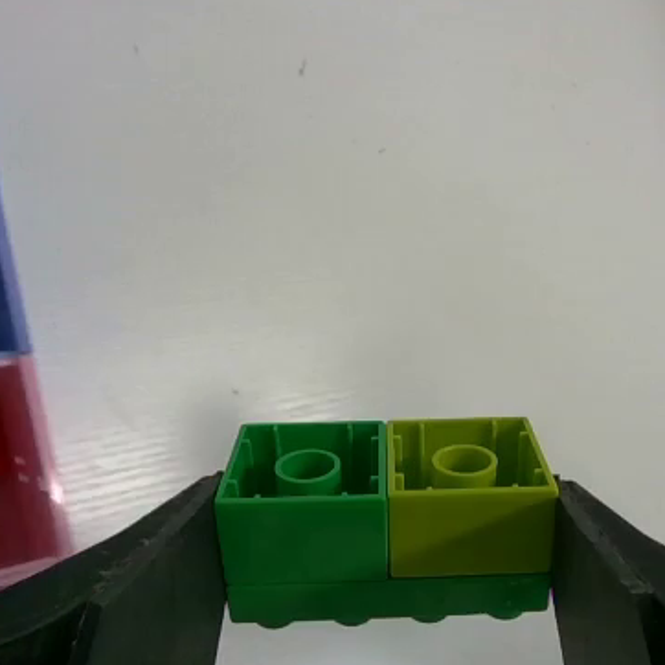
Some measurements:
Operator: Is the lego block located at (471, 493) less broad than 60mm? Yes or no?
Robot: Yes.
Operator: Could you work out how the lego block located at (471, 493) must move to reach the two-brick block located at (351, 520), in terms of the camera's left/right, up/down and forward/back?
Robot: 22mm left; 5mm down; 0mm back.
Operator: In this photo, which way must the long green brick located at (428, 599) travel vertically to reach the lego block located at (471, 493): up or down?
Robot: Up.
